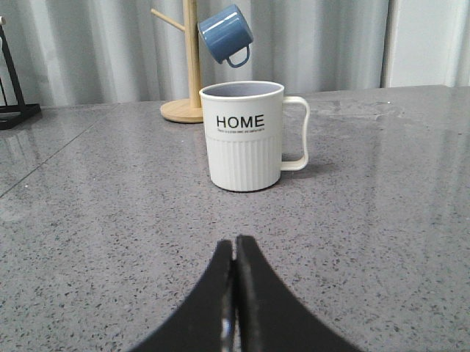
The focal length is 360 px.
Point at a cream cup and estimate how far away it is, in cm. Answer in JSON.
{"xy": [244, 135], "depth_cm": 33.7}
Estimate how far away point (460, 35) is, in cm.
71.1
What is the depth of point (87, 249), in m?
0.285
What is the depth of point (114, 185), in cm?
39.3
